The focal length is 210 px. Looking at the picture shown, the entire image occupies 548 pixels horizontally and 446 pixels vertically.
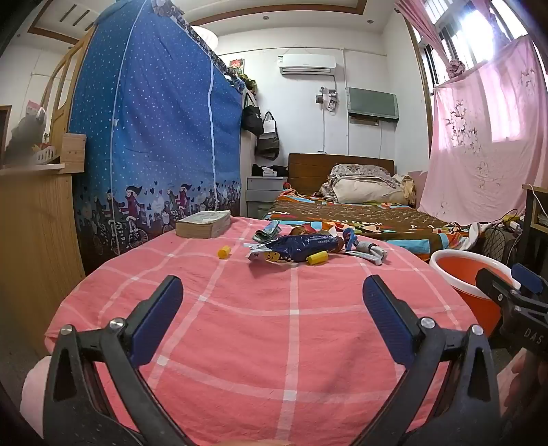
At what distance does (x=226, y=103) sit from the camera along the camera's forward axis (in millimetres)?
1501

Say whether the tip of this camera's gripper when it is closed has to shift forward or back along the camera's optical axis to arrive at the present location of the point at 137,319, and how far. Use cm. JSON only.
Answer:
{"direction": "back", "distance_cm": 6.5}

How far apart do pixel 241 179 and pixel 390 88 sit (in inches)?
98.27

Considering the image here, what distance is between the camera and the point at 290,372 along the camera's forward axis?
0.132 meters

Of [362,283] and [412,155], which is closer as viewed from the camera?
[362,283]

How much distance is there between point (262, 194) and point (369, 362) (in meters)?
2.238

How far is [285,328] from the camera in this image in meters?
0.186

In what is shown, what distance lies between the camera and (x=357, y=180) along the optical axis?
2.045 m

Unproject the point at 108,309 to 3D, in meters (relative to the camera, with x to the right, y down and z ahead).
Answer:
(-0.182, 0.101, 0.167)

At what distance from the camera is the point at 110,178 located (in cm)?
60.1

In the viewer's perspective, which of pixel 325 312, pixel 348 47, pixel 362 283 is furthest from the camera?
pixel 348 47

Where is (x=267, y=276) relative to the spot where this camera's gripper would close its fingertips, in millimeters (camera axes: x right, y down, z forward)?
(-4, 42, 147)

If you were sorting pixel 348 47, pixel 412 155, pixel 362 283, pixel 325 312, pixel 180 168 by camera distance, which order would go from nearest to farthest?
1. pixel 325 312
2. pixel 362 283
3. pixel 180 168
4. pixel 412 155
5. pixel 348 47

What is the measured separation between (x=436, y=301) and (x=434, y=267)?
0.188m

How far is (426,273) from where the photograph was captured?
0.267 meters

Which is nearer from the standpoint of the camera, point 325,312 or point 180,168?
point 325,312

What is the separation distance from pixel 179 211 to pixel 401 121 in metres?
2.714

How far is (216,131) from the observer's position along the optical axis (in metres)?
1.353

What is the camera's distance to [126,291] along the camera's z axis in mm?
205

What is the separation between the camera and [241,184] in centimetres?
218.6

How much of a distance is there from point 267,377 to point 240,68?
339.7cm

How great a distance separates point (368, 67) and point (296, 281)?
3.304 m

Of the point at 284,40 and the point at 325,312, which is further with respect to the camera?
the point at 284,40

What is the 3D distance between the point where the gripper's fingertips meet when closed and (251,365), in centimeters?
8.5

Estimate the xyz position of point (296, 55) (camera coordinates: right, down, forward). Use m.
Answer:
(0.361, -2.232, 2.233)

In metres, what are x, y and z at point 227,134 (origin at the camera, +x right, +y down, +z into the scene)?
(-0.342, -0.677, 1.582)

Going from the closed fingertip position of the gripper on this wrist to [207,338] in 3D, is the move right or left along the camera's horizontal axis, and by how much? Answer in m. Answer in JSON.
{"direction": "left", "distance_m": 0.058}
